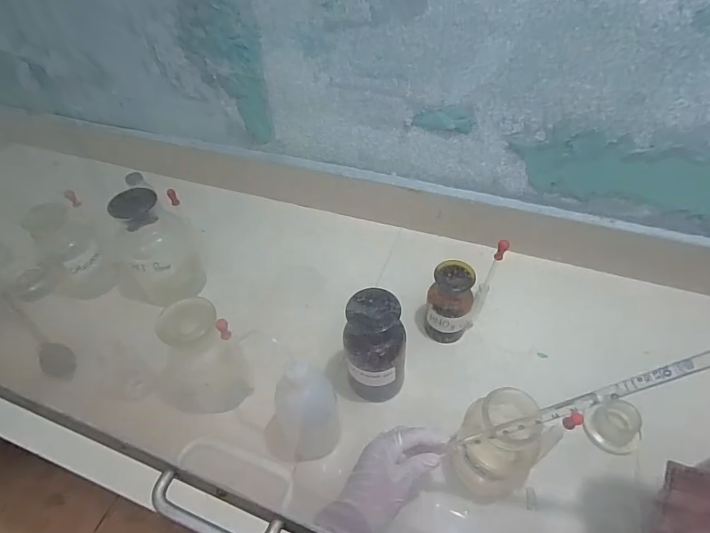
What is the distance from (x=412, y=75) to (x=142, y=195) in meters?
0.46

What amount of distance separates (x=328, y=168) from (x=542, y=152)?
0.40 m

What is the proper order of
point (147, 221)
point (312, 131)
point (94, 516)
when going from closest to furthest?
point (147, 221) < point (312, 131) < point (94, 516)

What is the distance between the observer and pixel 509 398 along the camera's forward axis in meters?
0.44

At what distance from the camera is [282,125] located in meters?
0.82

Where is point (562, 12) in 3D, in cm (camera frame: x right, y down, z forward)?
(25.7, -31.4, 52.4)

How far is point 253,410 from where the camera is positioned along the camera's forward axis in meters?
0.60

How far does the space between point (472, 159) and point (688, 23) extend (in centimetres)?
31.0

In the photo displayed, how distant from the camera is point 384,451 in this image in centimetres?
43.6

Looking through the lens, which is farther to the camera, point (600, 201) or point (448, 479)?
point (600, 201)

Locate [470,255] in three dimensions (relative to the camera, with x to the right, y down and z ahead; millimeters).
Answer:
(216, -21, 791)

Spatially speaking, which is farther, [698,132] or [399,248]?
[399,248]

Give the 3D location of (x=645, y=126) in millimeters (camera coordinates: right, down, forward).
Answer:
(400, -192, 581)

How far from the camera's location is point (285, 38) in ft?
2.26

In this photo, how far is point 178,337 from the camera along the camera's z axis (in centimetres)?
51.0

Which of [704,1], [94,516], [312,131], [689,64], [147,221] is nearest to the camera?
[704,1]

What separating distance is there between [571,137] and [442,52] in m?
0.23

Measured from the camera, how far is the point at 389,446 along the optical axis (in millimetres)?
440

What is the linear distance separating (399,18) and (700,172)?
1.575 feet

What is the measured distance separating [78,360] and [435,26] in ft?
2.46

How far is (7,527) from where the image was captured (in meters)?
1.41

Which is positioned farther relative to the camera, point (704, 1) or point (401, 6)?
point (401, 6)

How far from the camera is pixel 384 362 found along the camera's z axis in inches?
21.73
